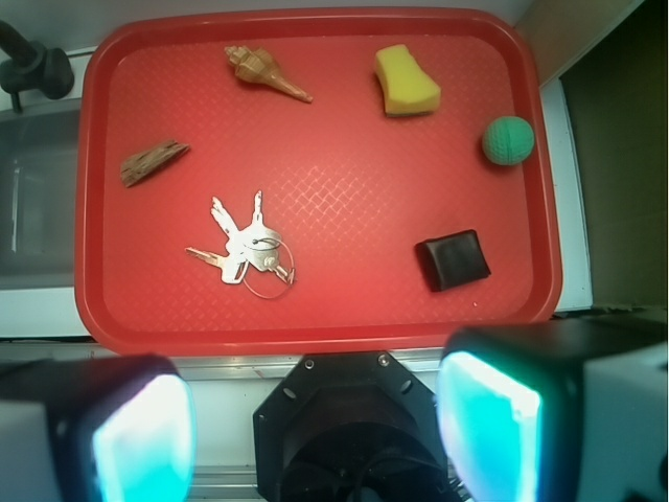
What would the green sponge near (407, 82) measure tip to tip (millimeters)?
59
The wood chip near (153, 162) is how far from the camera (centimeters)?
28.9
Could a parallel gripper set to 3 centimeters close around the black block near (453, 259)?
Nope.
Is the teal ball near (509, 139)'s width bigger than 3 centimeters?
Yep.
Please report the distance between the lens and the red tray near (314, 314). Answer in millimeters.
292
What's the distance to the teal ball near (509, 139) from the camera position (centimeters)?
27.0
